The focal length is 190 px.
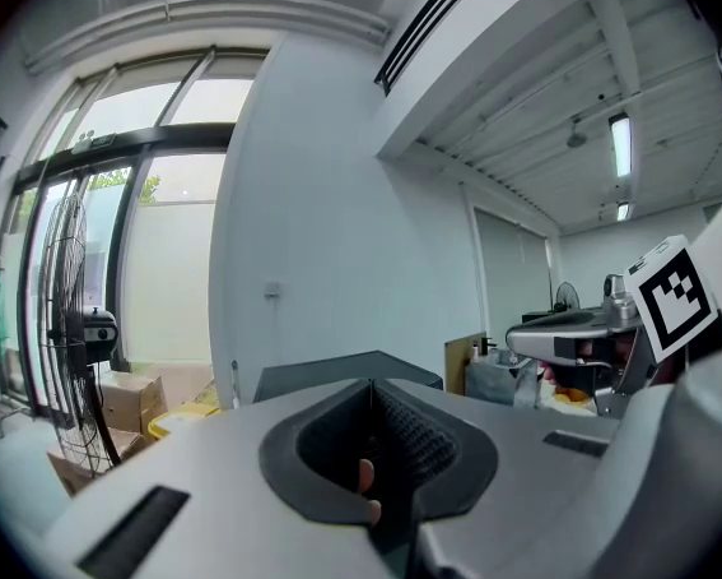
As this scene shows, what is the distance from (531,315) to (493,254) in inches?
41.69

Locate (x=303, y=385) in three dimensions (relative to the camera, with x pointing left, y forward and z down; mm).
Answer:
(220, 682, 367)

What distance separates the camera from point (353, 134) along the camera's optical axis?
1.499 meters

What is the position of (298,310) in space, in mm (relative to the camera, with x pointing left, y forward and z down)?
(407, 1227, 138)

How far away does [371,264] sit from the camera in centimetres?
145.3

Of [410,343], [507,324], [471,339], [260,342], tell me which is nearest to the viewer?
[260,342]

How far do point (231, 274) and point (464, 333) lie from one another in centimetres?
205.3

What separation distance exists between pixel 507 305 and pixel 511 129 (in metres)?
2.209

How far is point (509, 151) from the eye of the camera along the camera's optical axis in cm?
153.4

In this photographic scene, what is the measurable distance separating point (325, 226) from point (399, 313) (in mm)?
874

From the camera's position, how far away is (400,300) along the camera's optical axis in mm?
1525

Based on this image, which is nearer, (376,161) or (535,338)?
(535,338)

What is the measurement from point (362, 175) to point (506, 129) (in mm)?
1565

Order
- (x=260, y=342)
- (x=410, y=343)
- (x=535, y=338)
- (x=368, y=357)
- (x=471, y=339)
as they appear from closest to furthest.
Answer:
(x=535, y=338) → (x=368, y=357) → (x=260, y=342) → (x=410, y=343) → (x=471, y=339)

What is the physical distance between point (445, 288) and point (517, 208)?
2.270m

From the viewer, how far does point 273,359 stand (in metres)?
1.137

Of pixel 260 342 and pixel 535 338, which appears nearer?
pixel 535 338

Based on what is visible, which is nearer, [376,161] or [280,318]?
[280,318]

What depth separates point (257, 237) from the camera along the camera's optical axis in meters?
1.162

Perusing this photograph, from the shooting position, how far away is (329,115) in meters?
1.420

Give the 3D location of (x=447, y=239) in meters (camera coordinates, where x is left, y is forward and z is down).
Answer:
(-0.880, 1.810, -0.512)

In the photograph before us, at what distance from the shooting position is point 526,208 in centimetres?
245.5

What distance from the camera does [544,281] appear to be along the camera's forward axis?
3.098 metres
